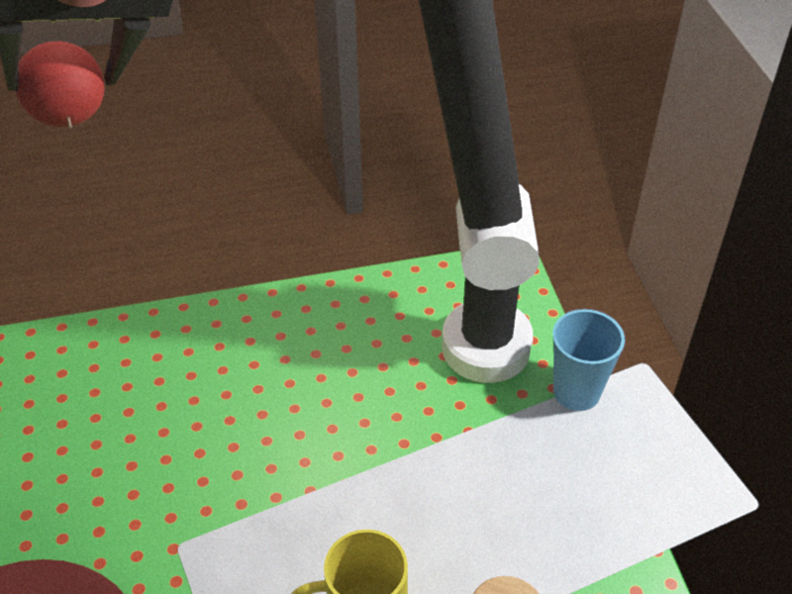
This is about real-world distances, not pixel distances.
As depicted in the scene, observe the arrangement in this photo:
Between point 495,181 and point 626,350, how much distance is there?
1.389m

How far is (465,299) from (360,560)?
0.307 metres

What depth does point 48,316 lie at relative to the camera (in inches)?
92.00

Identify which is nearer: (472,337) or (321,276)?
(472,337)

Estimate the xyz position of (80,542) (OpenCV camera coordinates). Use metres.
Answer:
(-0.312, 0.242, 1.014)

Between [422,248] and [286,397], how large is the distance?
137.5 centimetres

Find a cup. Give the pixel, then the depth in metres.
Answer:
(588, 345), 1.116 metres

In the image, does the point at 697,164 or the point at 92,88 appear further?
the point at 697,164

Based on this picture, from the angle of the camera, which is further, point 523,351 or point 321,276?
point 321,276

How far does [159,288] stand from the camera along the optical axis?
239.3 centimetres

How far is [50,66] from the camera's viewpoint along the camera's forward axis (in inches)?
34.12

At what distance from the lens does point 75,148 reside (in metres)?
2.740

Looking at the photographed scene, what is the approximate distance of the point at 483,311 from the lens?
1.088m

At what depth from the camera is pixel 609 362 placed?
1.047m

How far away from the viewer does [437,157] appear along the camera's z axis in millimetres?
2707

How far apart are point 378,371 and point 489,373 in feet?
0.412

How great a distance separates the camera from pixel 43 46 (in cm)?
88.0

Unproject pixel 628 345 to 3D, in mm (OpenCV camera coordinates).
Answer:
(514, 106, 2270)
